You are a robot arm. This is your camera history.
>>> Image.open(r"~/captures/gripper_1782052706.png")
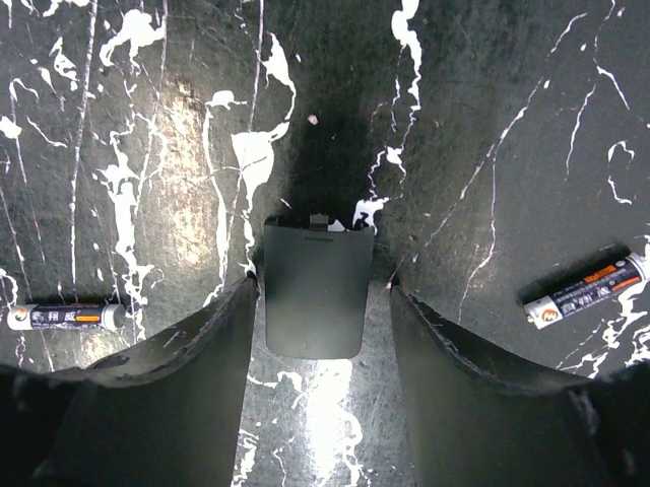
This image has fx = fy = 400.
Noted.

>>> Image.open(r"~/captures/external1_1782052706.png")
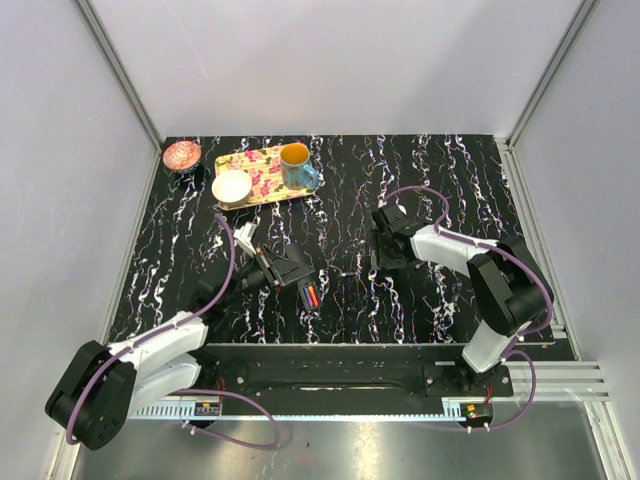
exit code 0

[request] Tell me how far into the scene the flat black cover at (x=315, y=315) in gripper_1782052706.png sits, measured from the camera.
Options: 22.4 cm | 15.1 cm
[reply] 15.1 cm
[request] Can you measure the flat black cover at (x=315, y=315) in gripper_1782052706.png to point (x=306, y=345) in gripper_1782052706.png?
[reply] 1.5 cm
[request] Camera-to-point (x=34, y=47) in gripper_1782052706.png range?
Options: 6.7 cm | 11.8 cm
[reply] 11.8 cm
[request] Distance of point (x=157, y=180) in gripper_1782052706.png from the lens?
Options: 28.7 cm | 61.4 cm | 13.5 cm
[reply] 13.5 cm
